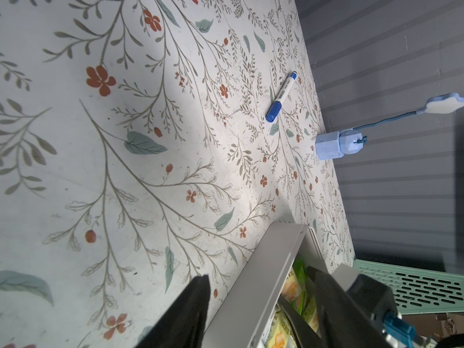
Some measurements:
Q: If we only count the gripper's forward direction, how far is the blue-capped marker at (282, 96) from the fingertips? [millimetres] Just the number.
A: 288
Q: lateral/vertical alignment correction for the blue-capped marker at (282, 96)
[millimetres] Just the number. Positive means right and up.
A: (39, 49)
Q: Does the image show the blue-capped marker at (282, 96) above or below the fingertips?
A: above
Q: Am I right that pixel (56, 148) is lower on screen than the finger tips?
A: no
